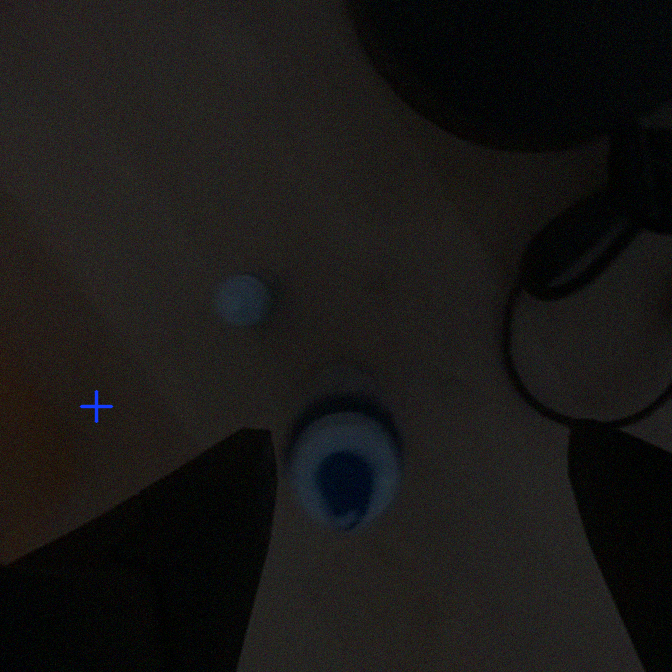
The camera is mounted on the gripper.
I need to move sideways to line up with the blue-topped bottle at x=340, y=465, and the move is 1.7 centimeters to the left.
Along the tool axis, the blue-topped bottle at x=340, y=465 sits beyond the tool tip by 4.2 centimeters.
